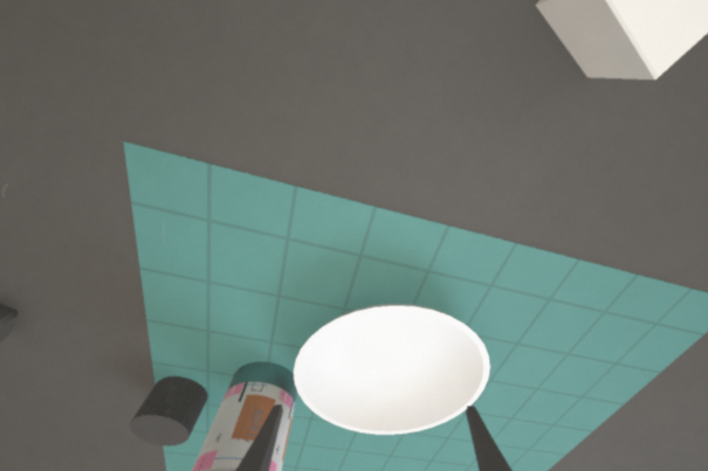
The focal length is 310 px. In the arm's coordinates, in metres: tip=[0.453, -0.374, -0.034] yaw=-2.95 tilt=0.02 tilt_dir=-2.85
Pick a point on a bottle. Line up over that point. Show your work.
Bottle: at (234, 440)
Spot straight below the gripper: (372, 310)
Error right in the image ~ -0.070 m
Error up in the image ~ -0.054 m
Image right, in the arm's axes = (cos(yaw), sin(yaw)) = (cos(-2.95), sin(-2.95)) = (-0.982, -0.190)
Image up, in the arm's axes = (-sin(yaw), cos(yaw)) = (0.190, -0.982)
Move = error right * image right + error up * image up = -0.070 * (-0.982, -0.190) + (-0.054) * (0.190, -0.982) = (0.058, 0.066) m
Goal = tip + move = (0.453, -0.374) + (0.058, 0.066) = (0.511, -0.308) m
Distance to move = sqrt(0.058**2 + 0.066**2) = 0.088 m
Lined up before moving (within 0.02 m)? 0.088 >= 0.02, so no
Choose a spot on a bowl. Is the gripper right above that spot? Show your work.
Bowl: at (391, 369)
Spot straight below the gripper: (372, 310)
Error right in the image ~ 0.012 m
Error up in the image ~ -0.058 m
Image right, in the arm's axes = (cos(yaw), sin(yaw)) = (cos(-2.95), sin(-2.95)) = (-0.982, -0.190)
Image up, in the arm's axes = (-sin(yaw), cos(yaw)) = (0.190, -0.982)
Move = error right * image right + error up * image up = 0.012 * (-0.982, -0.190) + (-0.058) * (0.190, -0.982) = (-0.023, 0.055) m
Goal = tip + move = (0.453, -0.374) + (-0.023, 0.055) = (0.430, -0.319) m
Distance to move = sqrt((-0.023)**2 + 0.055**2) = 0.060 m
Lined up (within 0.02 m)? 0.060 >= 0.02, so no
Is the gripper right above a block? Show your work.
Block: at (636, 20)
Spot straight below the gripper: (372, 310)
Error right in the image ~ 0.070 m
Error up in the image ~ 0.115 m
Image right, in the arm's axes = (cos(yaw), sin(yaw)) = (cos(-2.95), sin(-2.95)) = (-0.982, -0.190)
Image up, in the arm's axes = (-sin(yaw), cos(yaw)) = (0.190, -0.982)
Move = error right * image right + error up * image up = 0.070 * (-0.982, -0.190) + 0.115 * (0.190, -0.982) = (-0.047, -0.126) m
Goal = tip + move = (0.453, -0.374) + (-0.047, -0.126) = (0.406, -0.500) m
Distance to move = sqrt((-0.047)**2 + (-0.126)**2) = 0.134 m
Lined up (within 0.02 m)? 0.134 >= 0.02, so no
